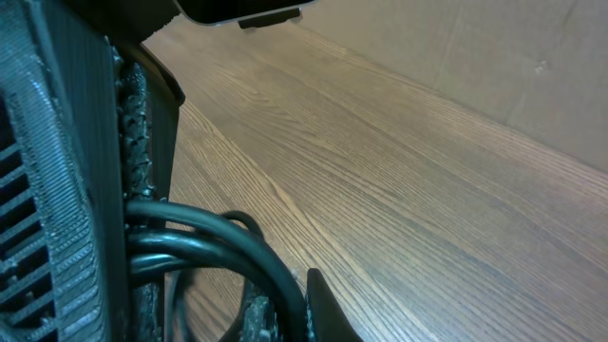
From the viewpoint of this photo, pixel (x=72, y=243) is 5.3 centimetres away.
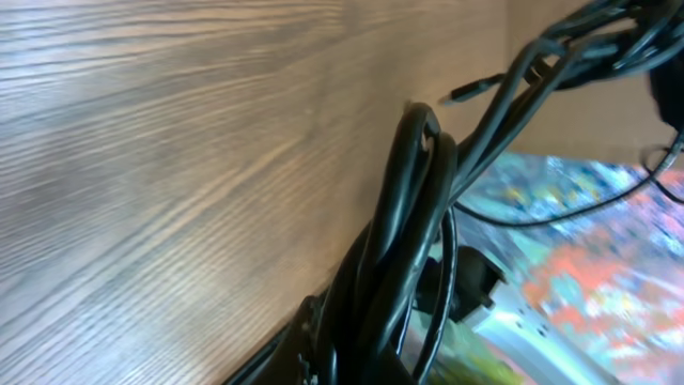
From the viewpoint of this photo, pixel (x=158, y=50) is 26.1 centimetres away.
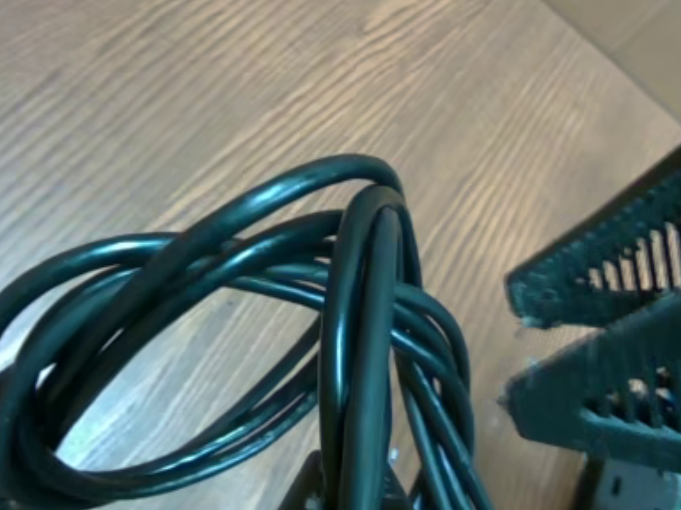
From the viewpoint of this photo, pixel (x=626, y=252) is 16.6 centimetres away.
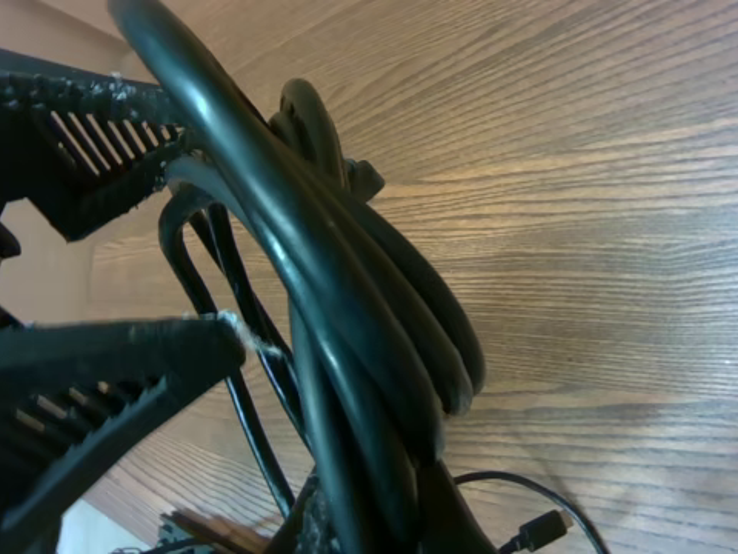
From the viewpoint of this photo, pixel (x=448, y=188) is 41.3 centimetres away.
